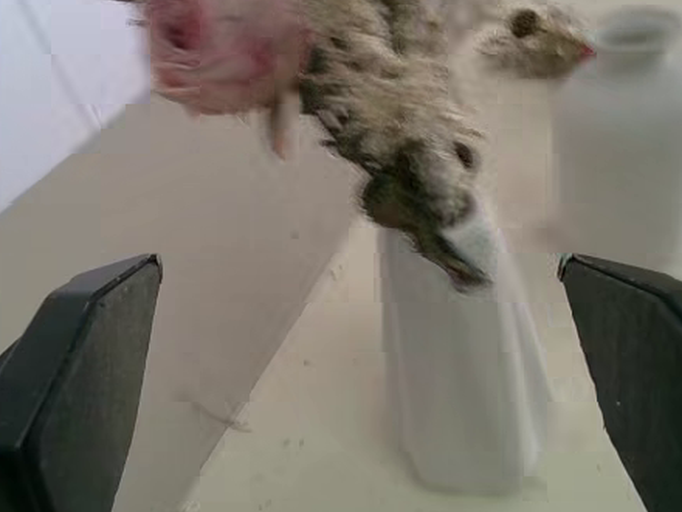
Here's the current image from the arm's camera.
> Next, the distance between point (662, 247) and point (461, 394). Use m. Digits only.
0.178
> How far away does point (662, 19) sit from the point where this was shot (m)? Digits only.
0.315
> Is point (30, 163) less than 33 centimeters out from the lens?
Nope
